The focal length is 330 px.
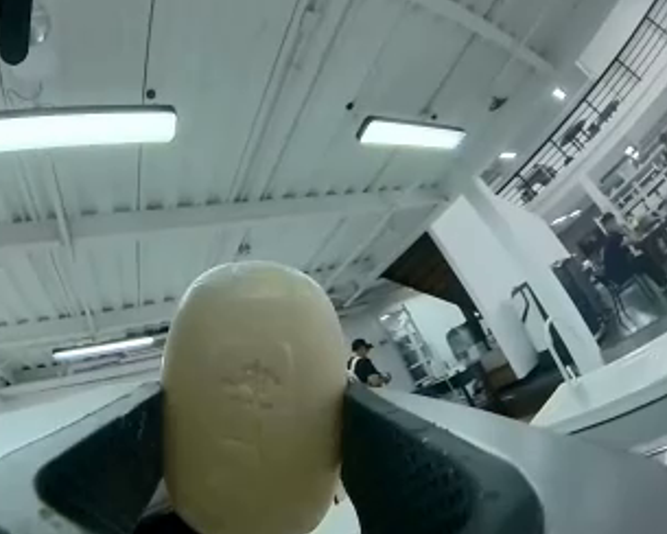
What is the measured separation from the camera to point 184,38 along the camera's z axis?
1227mm

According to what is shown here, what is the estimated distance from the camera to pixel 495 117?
129.98 inches

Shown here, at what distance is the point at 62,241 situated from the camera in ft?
5.419

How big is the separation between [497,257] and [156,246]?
3.976 meters

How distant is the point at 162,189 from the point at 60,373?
11.372 feet

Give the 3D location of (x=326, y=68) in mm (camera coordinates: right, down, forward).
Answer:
(6, -1205, 1833)

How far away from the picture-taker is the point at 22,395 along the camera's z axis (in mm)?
2962

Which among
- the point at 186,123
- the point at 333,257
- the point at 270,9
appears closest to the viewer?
the point at 270,9

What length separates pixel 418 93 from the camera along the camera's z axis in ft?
7.971

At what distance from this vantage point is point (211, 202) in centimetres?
237.7

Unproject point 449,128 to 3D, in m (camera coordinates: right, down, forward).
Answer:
(0.967, -1.079, 2.546)

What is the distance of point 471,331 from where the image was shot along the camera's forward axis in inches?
194.40

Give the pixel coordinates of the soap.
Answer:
[254,403]

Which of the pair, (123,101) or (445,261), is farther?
(445,261)

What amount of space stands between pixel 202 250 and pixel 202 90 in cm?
165.2

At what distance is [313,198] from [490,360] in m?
2.913

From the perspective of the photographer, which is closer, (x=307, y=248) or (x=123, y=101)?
(x=123, y=101)

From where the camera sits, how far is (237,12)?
1.252 meters
